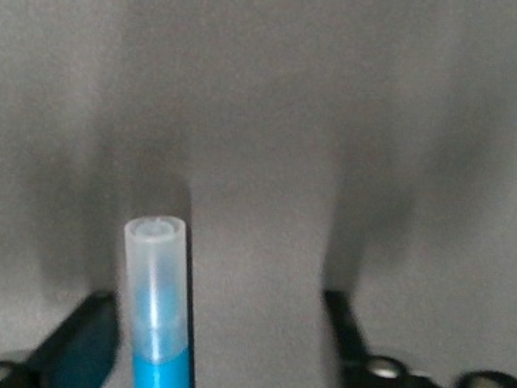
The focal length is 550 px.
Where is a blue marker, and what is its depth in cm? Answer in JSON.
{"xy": [155, 241], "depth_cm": 13.5}
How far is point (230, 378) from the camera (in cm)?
15.6
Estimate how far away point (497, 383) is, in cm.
10.3
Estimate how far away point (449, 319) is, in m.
0.161
